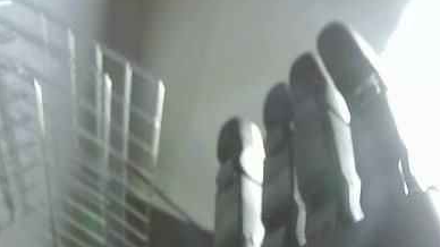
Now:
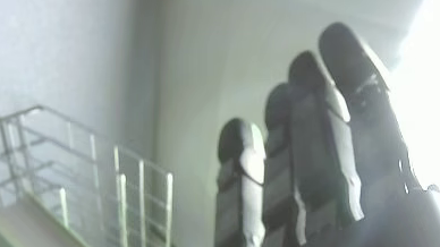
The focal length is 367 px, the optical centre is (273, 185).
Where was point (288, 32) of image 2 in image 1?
out of view
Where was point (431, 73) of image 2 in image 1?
out of view
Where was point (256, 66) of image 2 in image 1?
out of view
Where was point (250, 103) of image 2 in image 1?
[245, 24]
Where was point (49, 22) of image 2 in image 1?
out of view
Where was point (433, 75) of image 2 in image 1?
out of view
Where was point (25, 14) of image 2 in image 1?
out of view
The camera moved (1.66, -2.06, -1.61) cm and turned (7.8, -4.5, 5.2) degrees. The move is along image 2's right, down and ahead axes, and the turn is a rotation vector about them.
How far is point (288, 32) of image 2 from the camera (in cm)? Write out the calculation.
Match in image 1: out of view, so can't triangulate
Estimated depth ≈ 41.0 cm
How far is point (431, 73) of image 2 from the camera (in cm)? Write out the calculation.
Match in image 1: out of view, so can't triangulate
Estimated depth ≈ 38.9 cm
